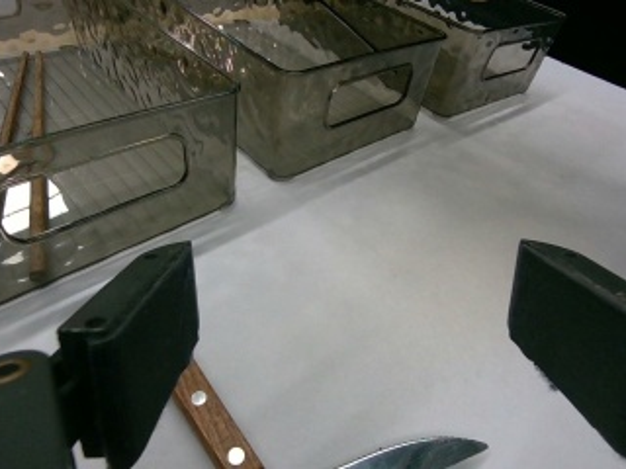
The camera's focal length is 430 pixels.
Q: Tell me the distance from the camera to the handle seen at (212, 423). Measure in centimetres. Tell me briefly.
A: Depth: 16.2 cm.
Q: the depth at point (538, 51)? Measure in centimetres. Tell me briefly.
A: That's 39.8 cm.
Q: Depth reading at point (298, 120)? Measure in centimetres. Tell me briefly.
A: Close to 25.6 cm.
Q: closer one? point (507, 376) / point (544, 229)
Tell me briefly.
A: point (507, 376)
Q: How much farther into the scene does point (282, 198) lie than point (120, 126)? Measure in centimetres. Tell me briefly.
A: 9.4 cm farther.
